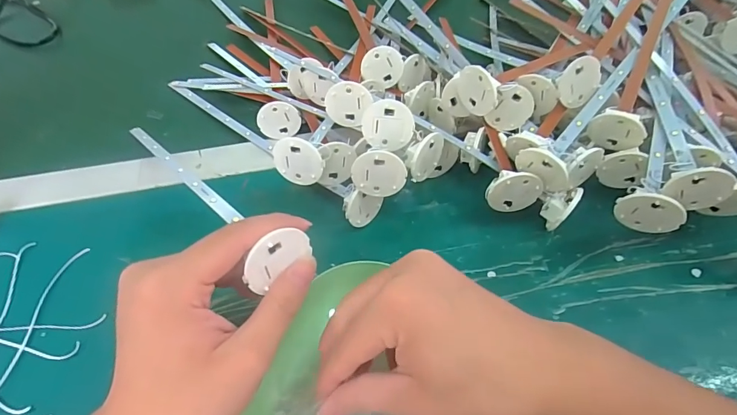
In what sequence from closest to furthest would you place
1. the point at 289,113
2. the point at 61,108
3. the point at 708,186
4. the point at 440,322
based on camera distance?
1. the point at 440,322
2. the point at 708,186
3. the point at 289,113
4. the point at 61,108

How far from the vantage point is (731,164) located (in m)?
0.297

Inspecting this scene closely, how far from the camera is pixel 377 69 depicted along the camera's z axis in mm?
381

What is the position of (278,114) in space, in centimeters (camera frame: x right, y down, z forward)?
(-8.2, -8.4, 37.6)

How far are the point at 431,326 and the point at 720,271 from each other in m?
0.266

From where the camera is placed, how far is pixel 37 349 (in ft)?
0.905

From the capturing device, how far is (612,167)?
31.6 cm

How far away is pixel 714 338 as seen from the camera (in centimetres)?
27.9

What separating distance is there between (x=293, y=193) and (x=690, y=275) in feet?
1.020

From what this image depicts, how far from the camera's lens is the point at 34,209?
346 mm

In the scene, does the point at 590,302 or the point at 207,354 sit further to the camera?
the point at 590,302

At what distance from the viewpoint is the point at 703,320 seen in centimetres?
28.7

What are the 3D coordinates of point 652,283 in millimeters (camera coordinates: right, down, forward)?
(208, 56, 303)

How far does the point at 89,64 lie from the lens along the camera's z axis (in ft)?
1.757

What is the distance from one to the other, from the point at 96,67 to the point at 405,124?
0.459m

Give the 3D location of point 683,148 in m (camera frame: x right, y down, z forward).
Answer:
(0.220, -0.041, 0.290)

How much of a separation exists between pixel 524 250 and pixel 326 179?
6.49 inches

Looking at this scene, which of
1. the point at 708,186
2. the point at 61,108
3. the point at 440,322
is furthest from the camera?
the point at 61,108

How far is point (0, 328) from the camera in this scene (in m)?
0.286

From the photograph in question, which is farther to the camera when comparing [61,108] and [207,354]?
[61,108]

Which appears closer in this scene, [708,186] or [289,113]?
[708,186]

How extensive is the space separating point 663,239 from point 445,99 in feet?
0.667

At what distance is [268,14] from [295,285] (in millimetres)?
460
